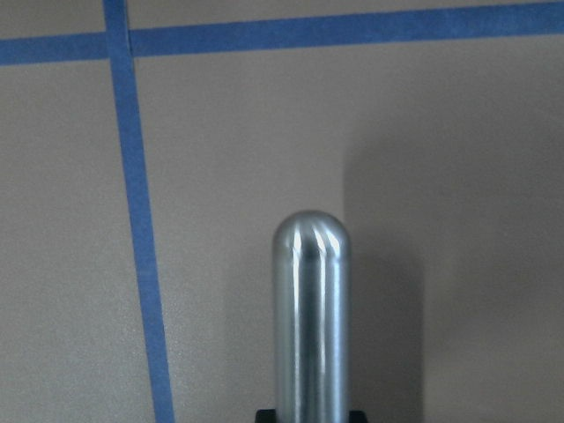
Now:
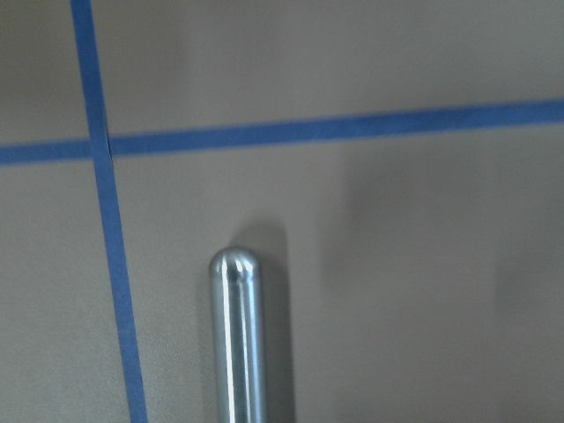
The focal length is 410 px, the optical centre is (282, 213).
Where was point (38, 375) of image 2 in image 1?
[44, 318]
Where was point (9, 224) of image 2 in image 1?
[9, 138]
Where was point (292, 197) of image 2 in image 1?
[358, 117]
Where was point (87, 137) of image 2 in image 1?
[103, 31]
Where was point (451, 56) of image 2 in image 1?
out of view
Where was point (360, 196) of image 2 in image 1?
[448, 118]
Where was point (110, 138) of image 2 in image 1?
[132, 32]
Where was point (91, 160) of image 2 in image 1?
[107, 60]
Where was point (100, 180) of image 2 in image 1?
[119, 86]
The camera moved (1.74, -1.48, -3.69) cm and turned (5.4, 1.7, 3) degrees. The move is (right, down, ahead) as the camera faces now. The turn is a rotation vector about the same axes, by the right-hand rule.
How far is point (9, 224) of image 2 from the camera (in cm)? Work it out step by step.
In image 1: (9, 138)
Lens distortion: small
With the camera's turn undone = (9, 138) rotated by (-5.4, -1.7, -3) degrees = (-8, 191)
Parallax in y = 191 - 224 = -33 px
Pixels from centre = 191 - 213 = -22 px
Depth = (focal length × move down - pixels from centre × move ahead) / parallax = (410 × (-1.48) - (-22) × (-3.69)) / (-33) = (-606.8 - 81.18) / (-33) = -687.98 / (-33) = 20.8 cm
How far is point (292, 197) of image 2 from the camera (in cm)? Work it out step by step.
In image 1: (358, 117)
Lens distortion: small
With the camera's turn undone = (358, 117) rotated by (-5.4, -1.7, -3) degrees = (340, 154)
Parallax in x = 340 - 292 = 48 px
Pixels from centre = 340 - 282 = 58 px
Depth = (focal length × move right - pixels from centre × move ahead) / parallax = (410 × 1.74 - 58 × (-3.69)) / 48 = (713.4 - (-214.02)) / 48 = 927.42 / 48 = 19.3 cm
